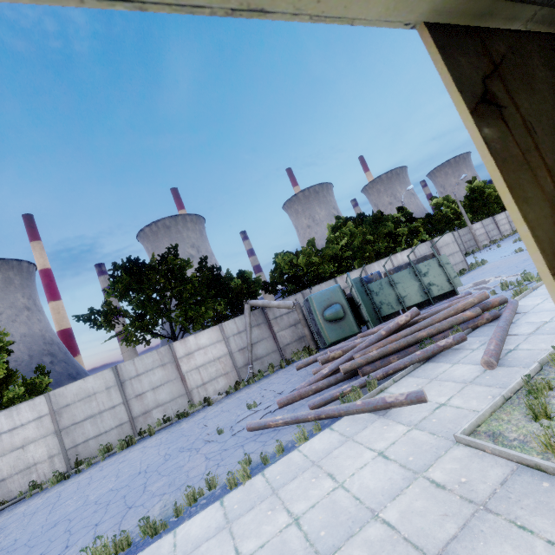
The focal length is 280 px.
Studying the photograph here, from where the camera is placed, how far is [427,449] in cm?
509

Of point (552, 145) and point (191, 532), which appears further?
point (191, 532)

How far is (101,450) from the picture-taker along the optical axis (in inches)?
502

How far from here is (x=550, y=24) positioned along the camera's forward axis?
900 mm

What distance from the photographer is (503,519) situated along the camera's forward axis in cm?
341

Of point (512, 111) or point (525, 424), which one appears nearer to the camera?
point (512, 111)

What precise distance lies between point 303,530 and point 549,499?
3378 millimetres

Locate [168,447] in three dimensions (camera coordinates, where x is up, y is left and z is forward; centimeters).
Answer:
(-656, 421, 1073)

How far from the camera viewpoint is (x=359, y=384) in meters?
8.63

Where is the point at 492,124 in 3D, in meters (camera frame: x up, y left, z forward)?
(0.37, -0.53, 0.68)

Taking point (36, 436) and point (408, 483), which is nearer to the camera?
point (408, 483)

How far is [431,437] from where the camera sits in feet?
17.6

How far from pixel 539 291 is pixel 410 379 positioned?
7.79 metres

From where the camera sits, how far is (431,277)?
51.8 feet

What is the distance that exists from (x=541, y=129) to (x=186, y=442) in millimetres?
12451

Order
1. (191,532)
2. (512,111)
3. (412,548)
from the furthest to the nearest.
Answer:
1. (191,532)
2. (412,548)
3. (512,111)

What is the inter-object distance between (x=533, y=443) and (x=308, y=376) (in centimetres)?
878

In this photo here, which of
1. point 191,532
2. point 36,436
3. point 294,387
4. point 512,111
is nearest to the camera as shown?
point 512,111

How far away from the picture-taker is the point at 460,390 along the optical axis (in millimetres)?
6539

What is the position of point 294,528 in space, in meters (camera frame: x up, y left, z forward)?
(-4.10, -0.28, 4.54)

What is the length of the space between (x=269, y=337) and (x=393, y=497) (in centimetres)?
1331

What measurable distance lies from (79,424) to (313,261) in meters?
17.2

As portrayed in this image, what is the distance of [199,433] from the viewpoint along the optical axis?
10.9 meters
